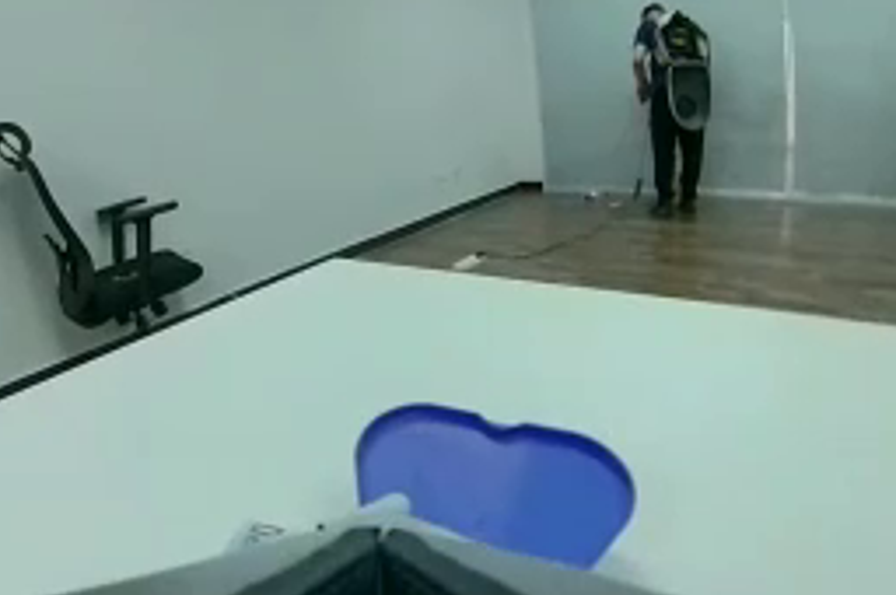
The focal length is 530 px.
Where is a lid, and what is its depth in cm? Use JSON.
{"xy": [498, 474], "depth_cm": 19.3}
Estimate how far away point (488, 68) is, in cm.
412.8
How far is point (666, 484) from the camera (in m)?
0.225
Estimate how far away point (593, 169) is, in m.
4.332
